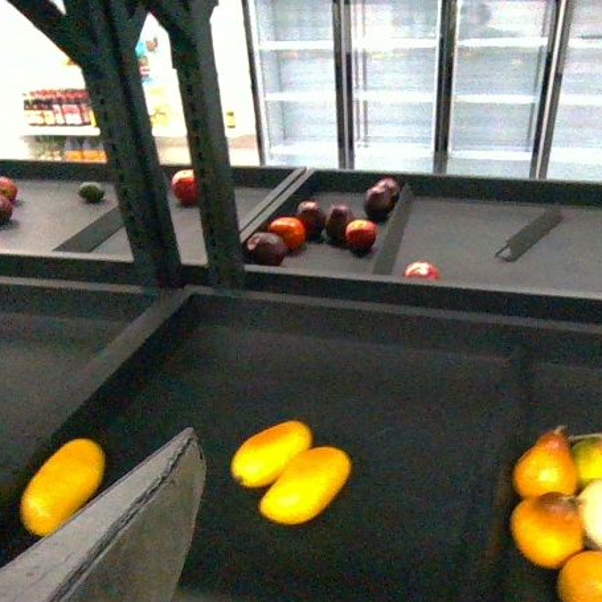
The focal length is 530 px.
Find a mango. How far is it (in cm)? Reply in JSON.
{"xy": [69, 476], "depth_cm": 59.8}
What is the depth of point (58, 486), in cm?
58.3
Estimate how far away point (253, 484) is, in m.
0.626
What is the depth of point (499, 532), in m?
0.549
